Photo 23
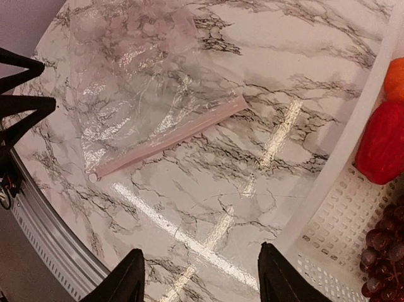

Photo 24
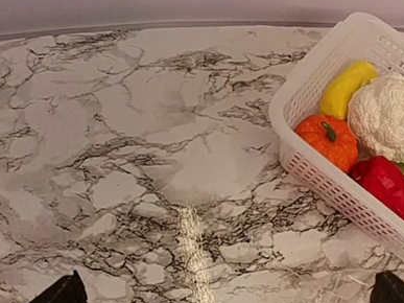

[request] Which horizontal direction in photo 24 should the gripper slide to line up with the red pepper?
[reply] Right.
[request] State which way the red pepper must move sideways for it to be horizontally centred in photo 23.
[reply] Left.
